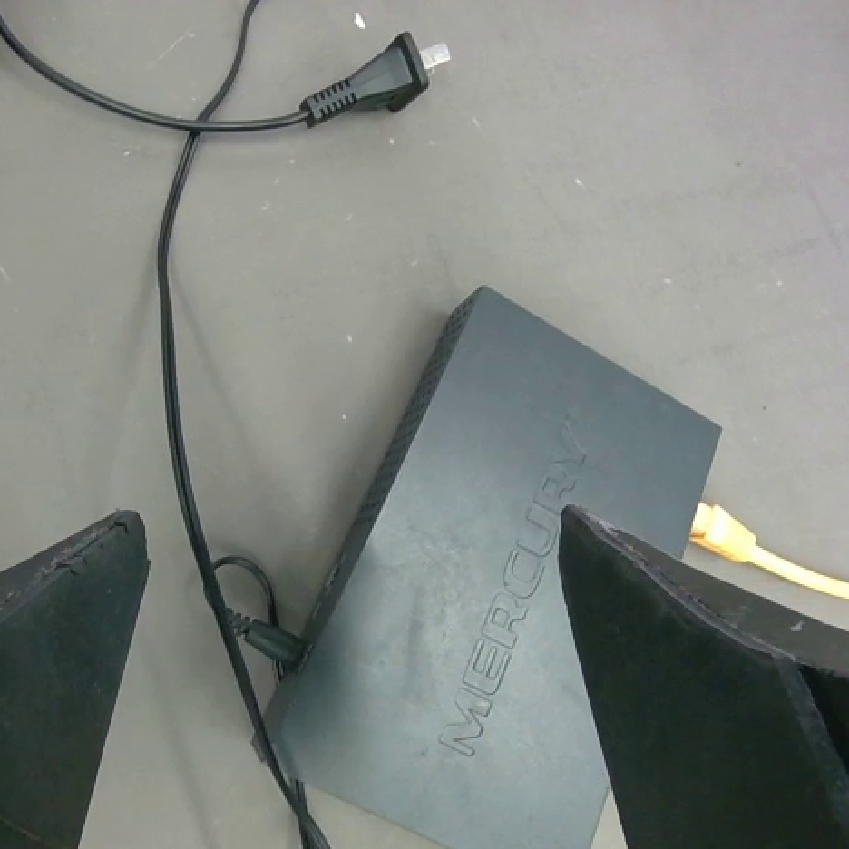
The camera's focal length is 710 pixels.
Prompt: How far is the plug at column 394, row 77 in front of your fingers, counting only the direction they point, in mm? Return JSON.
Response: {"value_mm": 167}

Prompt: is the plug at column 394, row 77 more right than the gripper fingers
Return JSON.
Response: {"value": true}

